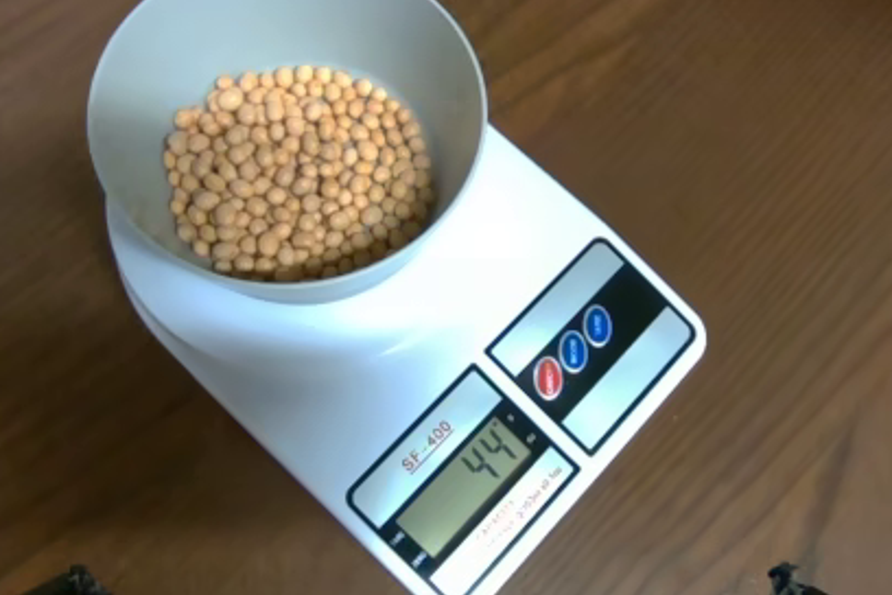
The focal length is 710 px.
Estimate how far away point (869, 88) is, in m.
0.337
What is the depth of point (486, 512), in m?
0.252
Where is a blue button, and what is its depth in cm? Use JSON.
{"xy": [597, 316], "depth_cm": 27.3}
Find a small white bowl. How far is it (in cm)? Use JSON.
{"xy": [213, 25], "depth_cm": 23.8}
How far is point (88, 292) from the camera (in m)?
0.279
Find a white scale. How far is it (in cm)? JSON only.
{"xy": [447, 394], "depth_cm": 25.7}
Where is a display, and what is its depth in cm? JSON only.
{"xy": [490, 458], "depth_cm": 25.6}
